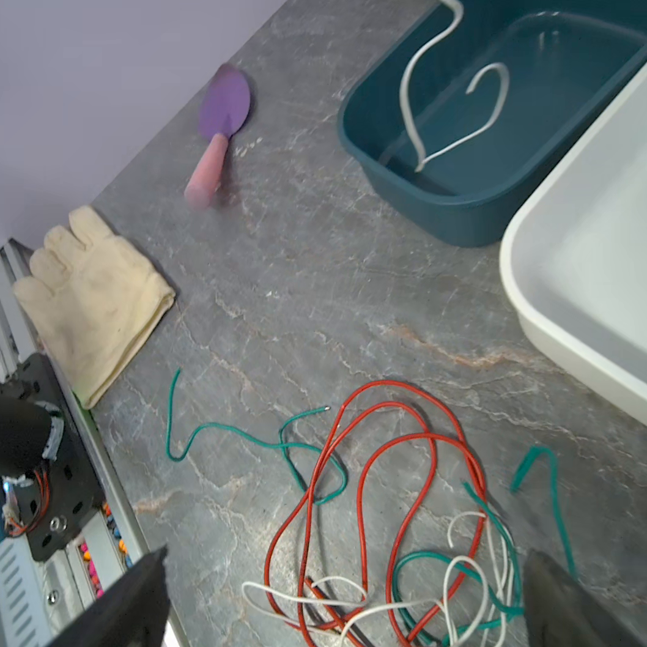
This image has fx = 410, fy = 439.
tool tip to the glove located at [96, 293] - 44.1 centimetres
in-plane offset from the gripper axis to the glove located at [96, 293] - 25.8 centimetres left, then 6.6 centimetres down
